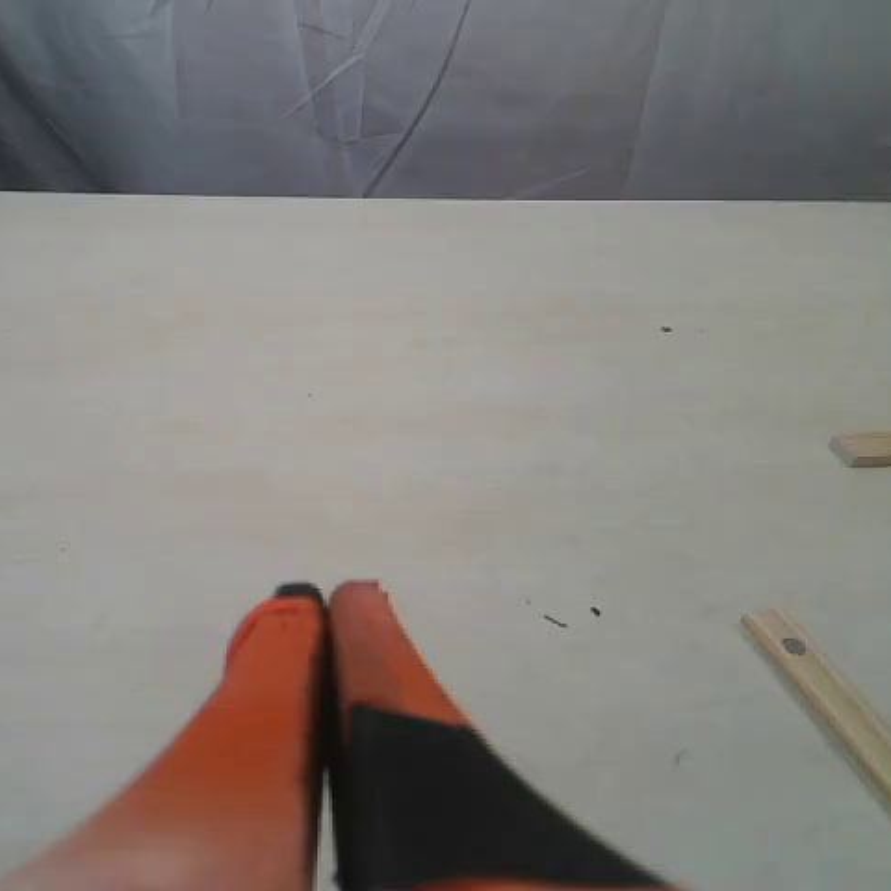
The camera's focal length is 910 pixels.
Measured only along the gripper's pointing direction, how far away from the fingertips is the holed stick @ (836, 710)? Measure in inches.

6.3 in

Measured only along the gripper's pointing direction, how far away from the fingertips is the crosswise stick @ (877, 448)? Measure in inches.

12.0 in

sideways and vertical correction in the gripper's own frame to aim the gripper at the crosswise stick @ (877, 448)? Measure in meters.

right: 0.264 m, down: 0.103 m

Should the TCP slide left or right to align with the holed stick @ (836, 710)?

right

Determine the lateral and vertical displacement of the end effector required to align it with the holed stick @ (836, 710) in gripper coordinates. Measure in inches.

right: 6.9 in, down: 5.5 in

